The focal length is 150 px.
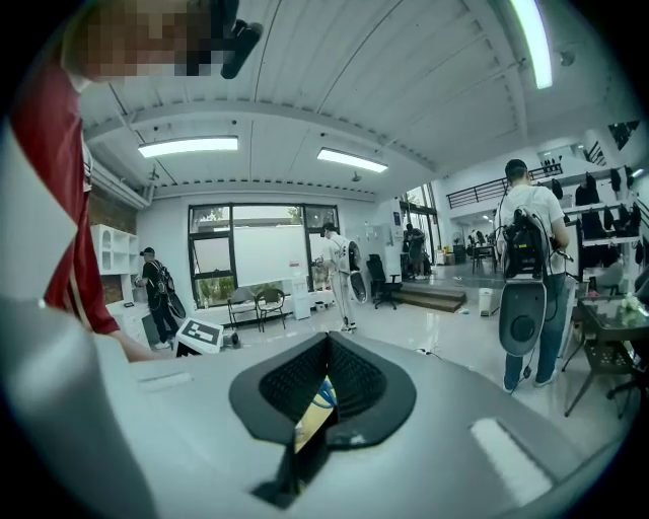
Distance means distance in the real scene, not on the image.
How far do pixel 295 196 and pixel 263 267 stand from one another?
5.737 feet

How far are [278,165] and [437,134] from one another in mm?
2579

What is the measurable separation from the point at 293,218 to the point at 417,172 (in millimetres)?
2878

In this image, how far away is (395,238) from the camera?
4.298 meters

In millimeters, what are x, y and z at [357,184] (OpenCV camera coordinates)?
(716, -1744, 3427)

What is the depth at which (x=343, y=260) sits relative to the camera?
1.848 metres

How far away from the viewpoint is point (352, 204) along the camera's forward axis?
386.5 cm

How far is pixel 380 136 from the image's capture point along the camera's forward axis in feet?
5.847

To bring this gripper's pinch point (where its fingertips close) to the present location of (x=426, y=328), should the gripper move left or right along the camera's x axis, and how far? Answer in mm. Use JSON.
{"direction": "right", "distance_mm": 1374}

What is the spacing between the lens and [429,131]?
5.137 feet

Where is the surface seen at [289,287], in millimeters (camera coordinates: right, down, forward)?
(-834, 651, 3280)

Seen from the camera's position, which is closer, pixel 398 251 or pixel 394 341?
pixel 394 341

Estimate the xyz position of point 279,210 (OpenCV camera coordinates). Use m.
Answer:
(-1.077, -1.066, 3.265)

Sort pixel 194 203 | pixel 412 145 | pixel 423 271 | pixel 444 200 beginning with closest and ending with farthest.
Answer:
pixel 412 145, pixel 194 203, pixel 423 271, pixel 444 200

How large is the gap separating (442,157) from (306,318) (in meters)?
3.985

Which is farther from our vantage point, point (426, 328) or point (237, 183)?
point (237, 183)

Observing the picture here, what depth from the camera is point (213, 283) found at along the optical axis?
268.0 cm

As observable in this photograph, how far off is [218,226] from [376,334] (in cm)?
347.8

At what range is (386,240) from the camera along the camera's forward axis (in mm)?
3704

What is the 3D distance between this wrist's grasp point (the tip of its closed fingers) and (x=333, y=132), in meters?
2.112

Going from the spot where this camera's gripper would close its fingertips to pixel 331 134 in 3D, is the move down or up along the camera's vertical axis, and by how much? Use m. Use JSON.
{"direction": "up", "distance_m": 1.707}

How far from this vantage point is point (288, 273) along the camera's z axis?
3289 mm

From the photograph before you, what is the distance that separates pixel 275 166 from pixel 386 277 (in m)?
3.243

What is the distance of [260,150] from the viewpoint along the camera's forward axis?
1.852 metres

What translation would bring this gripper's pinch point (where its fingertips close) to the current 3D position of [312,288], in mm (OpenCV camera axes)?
(-330, 653, 3375)

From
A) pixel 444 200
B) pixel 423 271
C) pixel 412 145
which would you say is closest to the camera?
pixel 412 145
